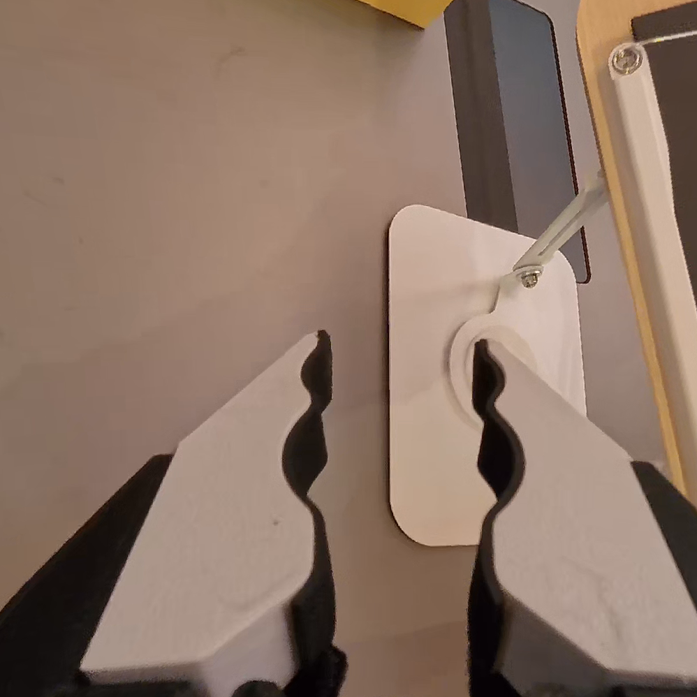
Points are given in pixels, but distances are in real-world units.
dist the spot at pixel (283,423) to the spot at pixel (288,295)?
24.5 cm

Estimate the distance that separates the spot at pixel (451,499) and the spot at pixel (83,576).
29.3 cm

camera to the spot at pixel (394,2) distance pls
42.3 cm

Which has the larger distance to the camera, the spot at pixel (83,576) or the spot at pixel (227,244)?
the spot at pixel (227,244)

